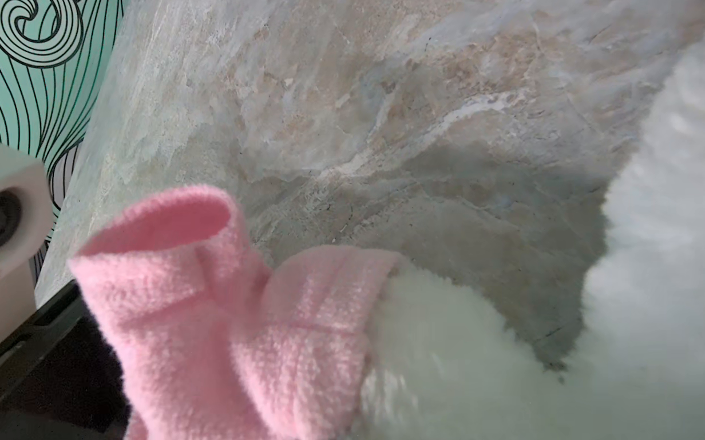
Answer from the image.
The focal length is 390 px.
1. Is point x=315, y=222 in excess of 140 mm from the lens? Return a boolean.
true
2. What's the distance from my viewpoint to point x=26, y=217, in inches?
4.3 in
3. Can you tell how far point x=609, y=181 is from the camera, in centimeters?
14.0 cm
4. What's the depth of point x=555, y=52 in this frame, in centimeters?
16.1 cm
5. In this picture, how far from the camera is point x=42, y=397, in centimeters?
12.3 cm
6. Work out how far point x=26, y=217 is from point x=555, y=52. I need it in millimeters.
194 mm
